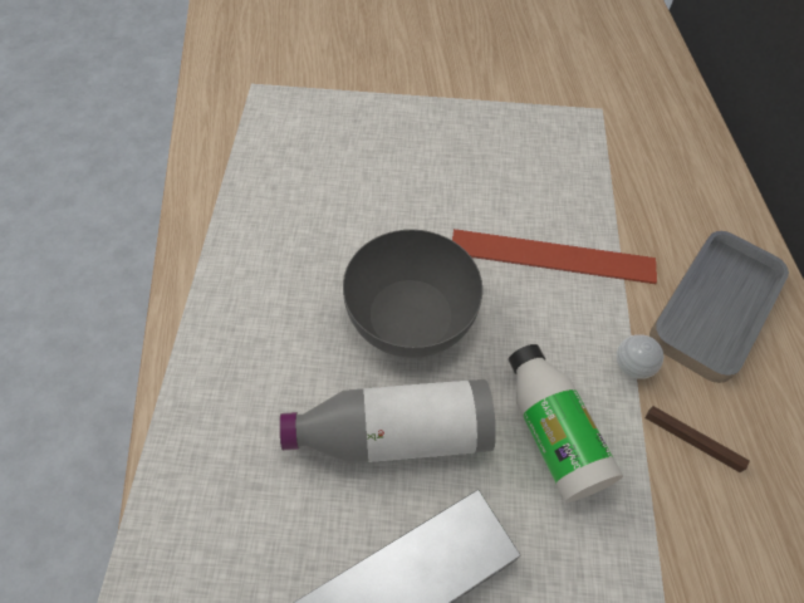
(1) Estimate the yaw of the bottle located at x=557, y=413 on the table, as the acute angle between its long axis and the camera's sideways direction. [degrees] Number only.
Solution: 70
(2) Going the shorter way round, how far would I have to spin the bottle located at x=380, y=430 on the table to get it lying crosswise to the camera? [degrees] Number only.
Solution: 5
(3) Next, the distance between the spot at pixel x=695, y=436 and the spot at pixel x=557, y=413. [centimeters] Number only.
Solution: 13
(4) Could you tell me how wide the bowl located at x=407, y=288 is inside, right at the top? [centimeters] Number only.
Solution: 12
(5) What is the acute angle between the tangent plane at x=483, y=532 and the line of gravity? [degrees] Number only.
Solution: 90
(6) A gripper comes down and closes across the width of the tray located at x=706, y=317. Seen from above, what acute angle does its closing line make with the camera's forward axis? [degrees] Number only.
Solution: 53
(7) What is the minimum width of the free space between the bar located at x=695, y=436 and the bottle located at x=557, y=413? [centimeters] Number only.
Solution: 6
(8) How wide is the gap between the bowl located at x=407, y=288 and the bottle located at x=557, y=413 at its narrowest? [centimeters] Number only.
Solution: 4
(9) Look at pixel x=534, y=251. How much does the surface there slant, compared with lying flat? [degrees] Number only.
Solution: 0
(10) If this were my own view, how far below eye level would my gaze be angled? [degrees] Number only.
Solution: 59
